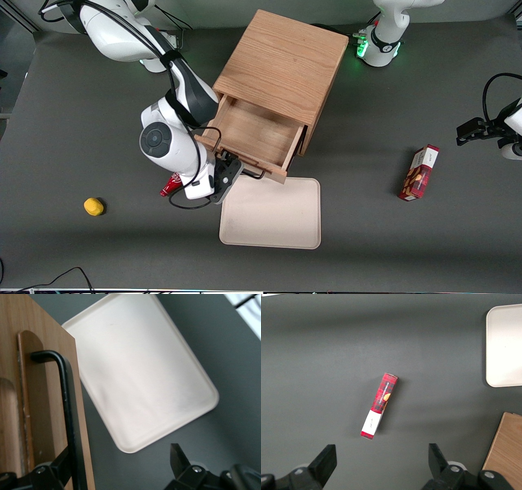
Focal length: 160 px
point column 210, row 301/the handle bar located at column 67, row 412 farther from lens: point column 210, row 301
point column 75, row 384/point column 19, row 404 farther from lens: point column 75, row 384
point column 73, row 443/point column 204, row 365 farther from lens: point column 204, row 365
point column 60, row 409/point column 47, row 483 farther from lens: point column 60, row 409
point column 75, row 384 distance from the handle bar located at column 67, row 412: 9.9 cm
